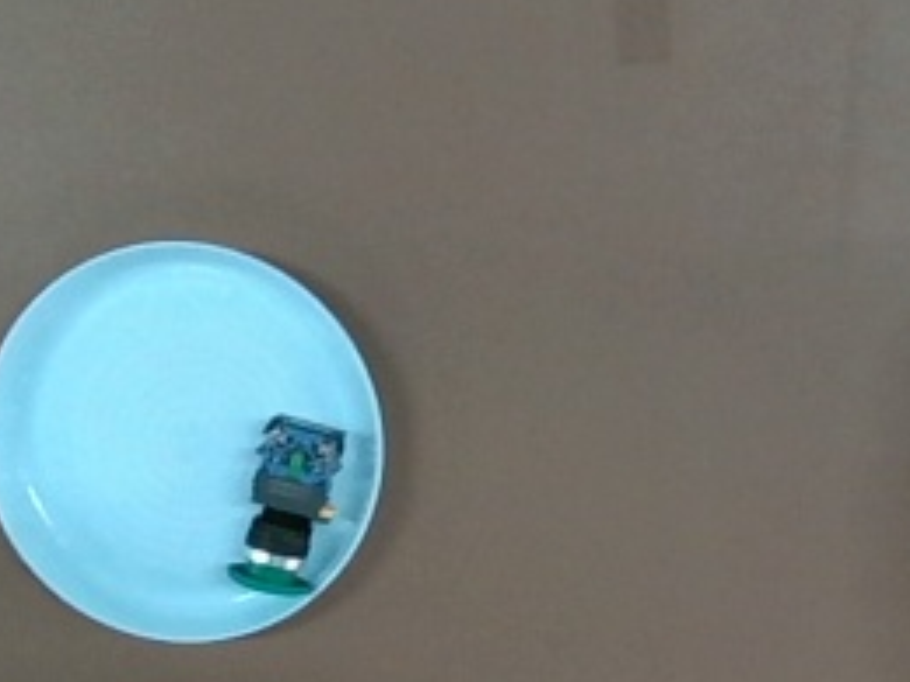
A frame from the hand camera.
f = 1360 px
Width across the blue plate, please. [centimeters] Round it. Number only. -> 19
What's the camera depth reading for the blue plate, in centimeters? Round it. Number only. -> 63
